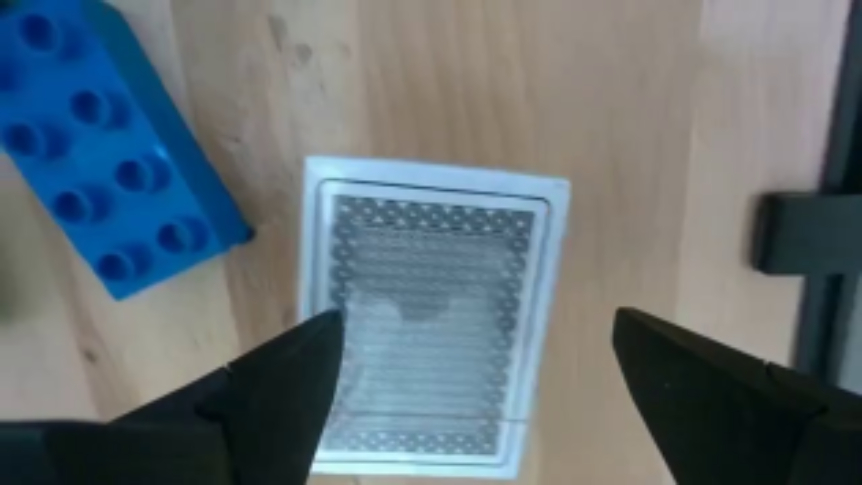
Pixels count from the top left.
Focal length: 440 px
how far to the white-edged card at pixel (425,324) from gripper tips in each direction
In the end effector's own frame, reaching the white-edged card at pixel (425,324) takes a move of 1.3 centimeters left, 0.0 centimeters down and 0.0 centimeters forward.

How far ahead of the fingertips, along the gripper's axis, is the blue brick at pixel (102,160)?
The fingertips would come level with the blue brick at pixel (102,160) after a forward move of 0.7 centimeters.

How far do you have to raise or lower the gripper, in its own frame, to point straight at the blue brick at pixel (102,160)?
In the gripper's own frame, the blue brick at pixel (102,160)'s up/down displacement from the approach line is 3.9 centimeters up.

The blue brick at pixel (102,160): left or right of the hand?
To reach the blue brick at pixel (102,160), the hand has to go left.

